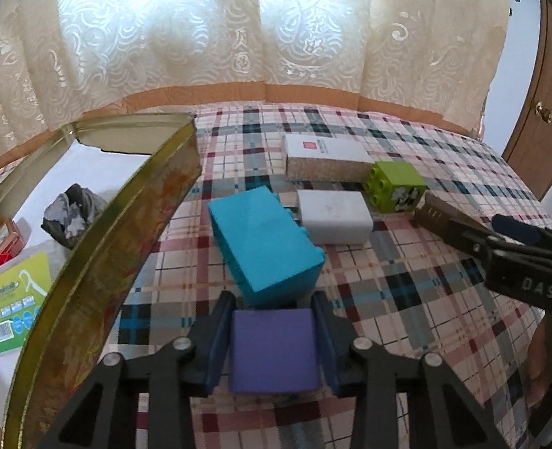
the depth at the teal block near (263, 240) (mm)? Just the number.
120
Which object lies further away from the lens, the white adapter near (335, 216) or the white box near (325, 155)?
white box
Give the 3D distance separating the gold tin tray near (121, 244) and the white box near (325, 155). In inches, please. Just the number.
6.3
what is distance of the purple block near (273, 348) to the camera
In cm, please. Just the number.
9.2
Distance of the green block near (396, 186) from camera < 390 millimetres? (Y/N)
Y
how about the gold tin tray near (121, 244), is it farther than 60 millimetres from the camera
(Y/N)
Y
